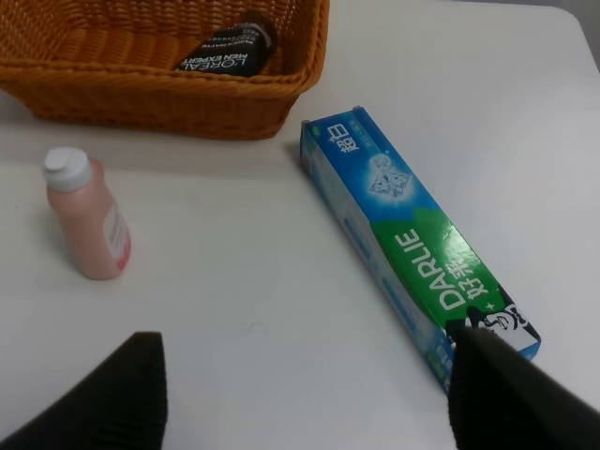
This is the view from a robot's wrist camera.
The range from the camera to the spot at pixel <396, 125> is 541 mm.
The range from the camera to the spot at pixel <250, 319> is 412 mm.
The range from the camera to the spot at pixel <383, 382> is 388 mm.
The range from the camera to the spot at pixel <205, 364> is 391 mm.
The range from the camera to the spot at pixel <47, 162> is 343 mm.
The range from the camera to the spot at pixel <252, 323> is 410 mm.
